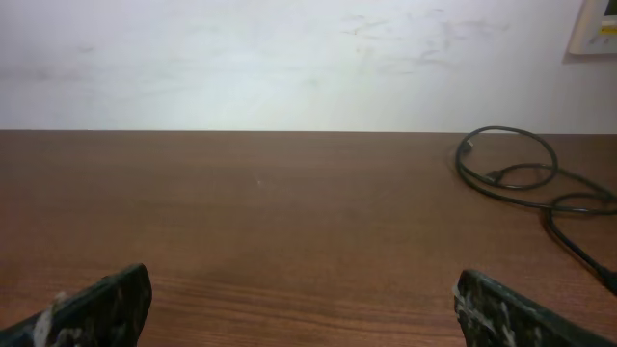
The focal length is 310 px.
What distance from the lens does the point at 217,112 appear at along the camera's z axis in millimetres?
640

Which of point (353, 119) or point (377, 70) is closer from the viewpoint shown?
point (377, 70)

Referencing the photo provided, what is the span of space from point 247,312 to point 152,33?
1.768 feet

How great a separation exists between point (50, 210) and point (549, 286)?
1.989 ft

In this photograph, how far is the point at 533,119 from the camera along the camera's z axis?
56.2cm

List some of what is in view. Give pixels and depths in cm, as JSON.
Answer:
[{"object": "plain white wall", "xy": [288, 58], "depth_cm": 56.8}]

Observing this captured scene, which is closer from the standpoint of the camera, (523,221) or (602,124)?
(523,221)

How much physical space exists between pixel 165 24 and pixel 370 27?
0.37m

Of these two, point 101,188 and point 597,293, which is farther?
point 101,188

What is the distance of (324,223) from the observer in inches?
15.10

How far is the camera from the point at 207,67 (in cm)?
59.7

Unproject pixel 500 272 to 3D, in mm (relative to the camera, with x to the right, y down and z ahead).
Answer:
(191, 98, 304)

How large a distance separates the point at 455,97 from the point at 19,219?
2.305 ft

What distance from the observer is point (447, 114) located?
1.900 feet

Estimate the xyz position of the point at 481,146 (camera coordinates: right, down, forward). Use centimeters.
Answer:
(30.5, -4.5, 54.1)

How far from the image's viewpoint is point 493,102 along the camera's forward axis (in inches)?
21.93

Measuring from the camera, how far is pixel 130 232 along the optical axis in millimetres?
386

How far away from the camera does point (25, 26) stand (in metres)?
0.60
